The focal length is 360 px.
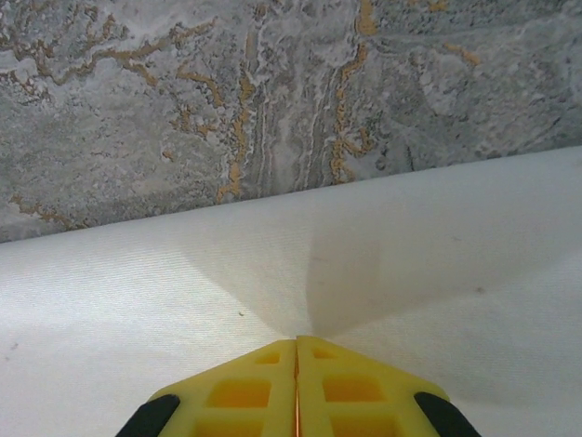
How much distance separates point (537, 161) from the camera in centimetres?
7.4

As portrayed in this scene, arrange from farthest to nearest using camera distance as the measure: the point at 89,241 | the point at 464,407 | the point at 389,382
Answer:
the point at 89,241 → the point at 464,407 → the point at 389,382

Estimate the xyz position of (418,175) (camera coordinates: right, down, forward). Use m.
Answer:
(0.028, -0.010, 0.080)

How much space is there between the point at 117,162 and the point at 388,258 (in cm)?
8.2

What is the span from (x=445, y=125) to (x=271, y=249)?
50 mm

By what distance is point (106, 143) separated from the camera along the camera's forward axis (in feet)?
0.352

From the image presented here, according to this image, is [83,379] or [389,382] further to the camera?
[83,379]

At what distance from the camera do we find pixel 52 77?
0.108m

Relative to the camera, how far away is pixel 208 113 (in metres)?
0.096

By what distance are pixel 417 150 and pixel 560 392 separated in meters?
0.064

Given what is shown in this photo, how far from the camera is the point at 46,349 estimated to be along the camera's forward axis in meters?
0.122

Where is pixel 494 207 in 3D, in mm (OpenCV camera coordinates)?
(42, -2, 75)

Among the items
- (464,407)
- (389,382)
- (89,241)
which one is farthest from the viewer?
(89,241)

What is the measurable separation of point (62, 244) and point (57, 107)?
0.042m

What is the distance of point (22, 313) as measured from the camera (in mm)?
121

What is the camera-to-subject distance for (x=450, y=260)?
0.262 feet

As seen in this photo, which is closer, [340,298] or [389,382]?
[389,382]

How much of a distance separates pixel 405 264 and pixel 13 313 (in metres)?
0.128

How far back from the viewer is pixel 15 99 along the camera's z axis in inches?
4.48

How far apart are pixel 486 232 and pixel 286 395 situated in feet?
0.172

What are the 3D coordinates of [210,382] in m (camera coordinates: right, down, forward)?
(-0.015, 0.031, 0.069)

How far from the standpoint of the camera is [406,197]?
0.080m

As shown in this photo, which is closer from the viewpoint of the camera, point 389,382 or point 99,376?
point 389,382
